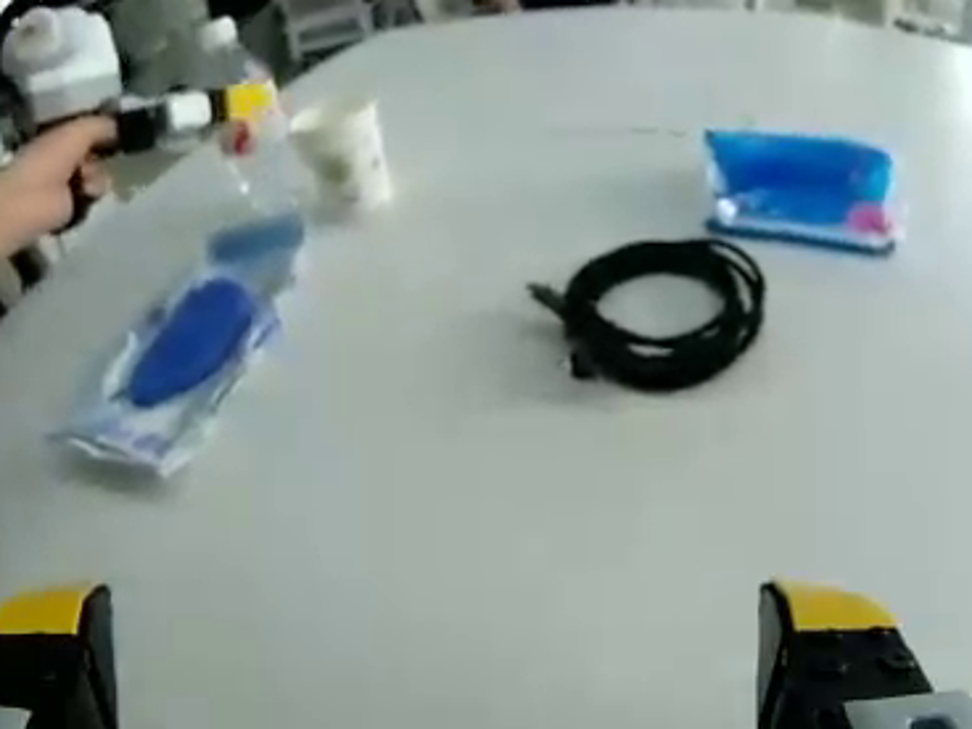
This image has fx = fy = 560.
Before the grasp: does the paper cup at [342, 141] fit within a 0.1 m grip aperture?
yes
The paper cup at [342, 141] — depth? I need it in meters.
approximately 0.373 m
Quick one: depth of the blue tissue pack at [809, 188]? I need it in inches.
approximately 11.2 in
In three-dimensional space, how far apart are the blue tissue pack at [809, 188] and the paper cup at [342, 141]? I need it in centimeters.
approximately 31.7 cm
